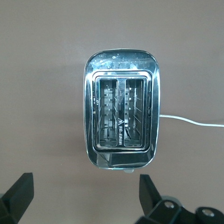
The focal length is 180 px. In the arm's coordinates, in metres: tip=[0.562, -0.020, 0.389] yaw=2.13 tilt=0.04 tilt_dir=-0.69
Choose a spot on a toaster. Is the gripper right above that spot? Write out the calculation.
Toaster: pixel (121, 116)
Going straight down, the gripper lands at: (97, 128)
Error right in the picture ≈ 0.047 m
Error up in the picture ≈ 0.026 m
Picture right, in the arm's axes = (cos(yaw), sin(yaw)) = (cos(2.13), sin(2.13)) = (-0.531, 0.848)
Picture up, in the arm's axes = (-sin(yaw), cos(yaw)) = (-0.848, -0.531)
Move = error right × picture right + error up × picture up = 0.047 × (-0.531, 0.848) + 0.026 × (-0.848, -0.531) = (-0.047, 0.026) m
Goal = tip + move = (0.562, -0.020) + (-0.047, 0.026) = (0.515, 0.006) m
Length of the move = √((-0.047)² + 0.026²) = 0.054 m
Lined up (within 0.02 m)? 0.054 ≥ 0.02, so no
